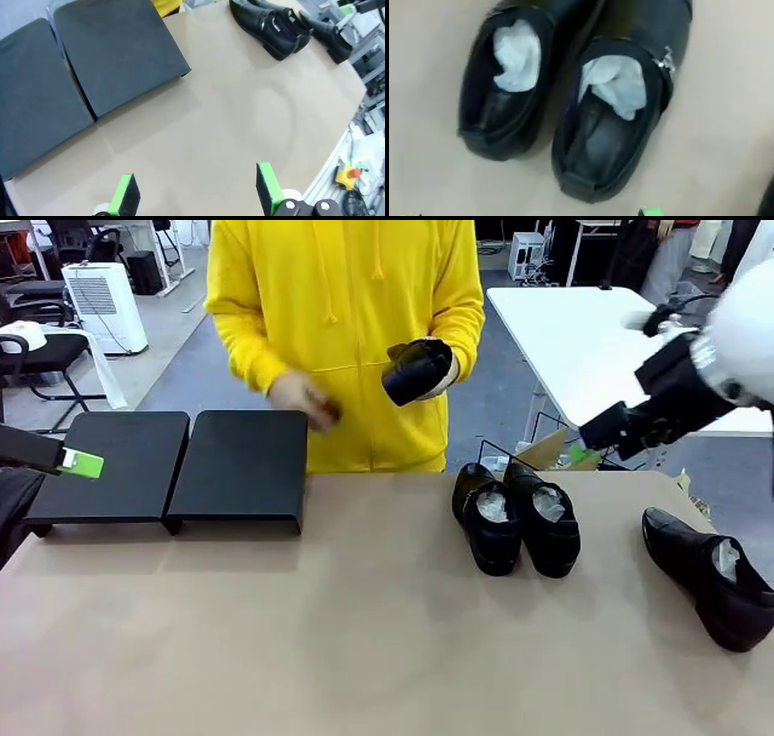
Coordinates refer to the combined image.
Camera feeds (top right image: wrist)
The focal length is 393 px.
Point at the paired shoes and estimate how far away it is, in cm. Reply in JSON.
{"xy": [612, 13], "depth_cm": 32.3}
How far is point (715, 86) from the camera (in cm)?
35.4
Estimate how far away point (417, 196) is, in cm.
41.2
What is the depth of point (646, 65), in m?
0.28
